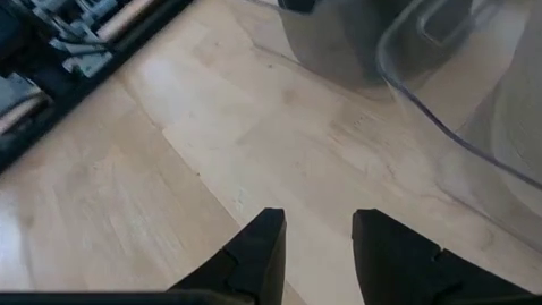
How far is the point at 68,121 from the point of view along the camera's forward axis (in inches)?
21.66

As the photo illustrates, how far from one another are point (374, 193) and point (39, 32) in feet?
1.630

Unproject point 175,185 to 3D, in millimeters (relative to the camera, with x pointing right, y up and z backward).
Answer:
(-93, -32, -363)

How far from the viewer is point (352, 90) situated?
0.328 metres

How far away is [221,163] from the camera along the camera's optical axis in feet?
1.147

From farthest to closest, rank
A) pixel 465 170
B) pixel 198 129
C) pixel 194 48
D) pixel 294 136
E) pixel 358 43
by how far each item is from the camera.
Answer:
pixel 194 48 > pixel 198 129 > pixel 294 136 > pixel 358 43 > pixel 465 170

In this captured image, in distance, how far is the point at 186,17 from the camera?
1.894ft

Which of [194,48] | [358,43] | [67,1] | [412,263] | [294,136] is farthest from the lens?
[67,1]

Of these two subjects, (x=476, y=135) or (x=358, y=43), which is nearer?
(x=476, y=135)

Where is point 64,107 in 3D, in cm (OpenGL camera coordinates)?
(-30.9, 6.8, -55.8)

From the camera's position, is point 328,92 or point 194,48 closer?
point 328,92

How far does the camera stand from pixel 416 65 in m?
0.305

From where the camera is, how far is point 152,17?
0.598m

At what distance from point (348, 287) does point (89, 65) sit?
526 mm

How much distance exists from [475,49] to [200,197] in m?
0.266

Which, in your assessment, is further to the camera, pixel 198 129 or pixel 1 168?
pixel 1 168

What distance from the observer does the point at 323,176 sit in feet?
0.953

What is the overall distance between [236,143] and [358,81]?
128 millimetres

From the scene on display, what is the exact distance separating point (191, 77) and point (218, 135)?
126 mm

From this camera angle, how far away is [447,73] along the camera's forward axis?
29.2cm

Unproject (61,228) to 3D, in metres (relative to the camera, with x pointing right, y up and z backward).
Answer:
(-0.228, -0.083, -0.406)

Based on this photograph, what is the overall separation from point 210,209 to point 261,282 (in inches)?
10.53

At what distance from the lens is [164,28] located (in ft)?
1.927
